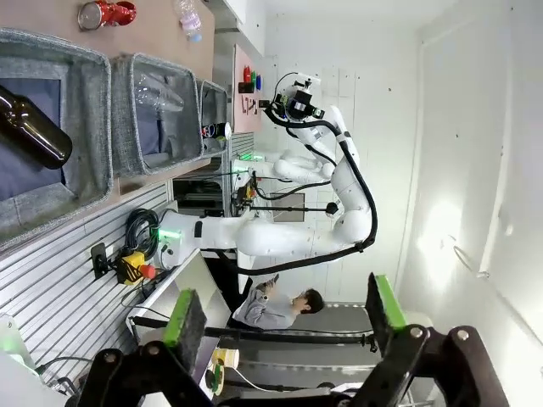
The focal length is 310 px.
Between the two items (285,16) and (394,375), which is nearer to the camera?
(394,375)

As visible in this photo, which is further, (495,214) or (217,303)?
(495,214)

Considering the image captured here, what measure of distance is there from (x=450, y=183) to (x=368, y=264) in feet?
4.860

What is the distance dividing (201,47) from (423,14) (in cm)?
256.4

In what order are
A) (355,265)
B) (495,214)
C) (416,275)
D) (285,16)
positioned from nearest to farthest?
(495,214)
(285,16)
(416,275)
(355,265)

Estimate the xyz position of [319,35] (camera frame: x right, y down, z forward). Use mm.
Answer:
(501, -1814, 2851)

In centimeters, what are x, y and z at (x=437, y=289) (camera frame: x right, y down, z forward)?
(164.6, 80.7, 268.1)

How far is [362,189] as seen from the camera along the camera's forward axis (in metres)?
0.940

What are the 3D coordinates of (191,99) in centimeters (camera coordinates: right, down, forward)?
(-19.8, -26.8, 71.1)

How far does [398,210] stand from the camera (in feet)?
10.904

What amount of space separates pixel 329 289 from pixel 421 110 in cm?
238.6

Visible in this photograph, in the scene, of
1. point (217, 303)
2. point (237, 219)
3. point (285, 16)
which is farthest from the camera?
point (285, 16)

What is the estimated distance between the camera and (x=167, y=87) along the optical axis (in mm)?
699

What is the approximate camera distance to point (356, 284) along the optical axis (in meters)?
3.661

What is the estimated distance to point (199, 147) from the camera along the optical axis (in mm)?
729

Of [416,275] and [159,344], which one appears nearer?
[159,344]

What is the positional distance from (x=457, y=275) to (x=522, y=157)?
124.2cm

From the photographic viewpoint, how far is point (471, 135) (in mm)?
2129

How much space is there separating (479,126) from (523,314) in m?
1.459

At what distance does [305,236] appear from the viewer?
948mm

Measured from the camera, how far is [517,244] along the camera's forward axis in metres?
1.599

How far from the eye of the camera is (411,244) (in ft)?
10.975

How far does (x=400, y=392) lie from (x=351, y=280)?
380.2 centimetres
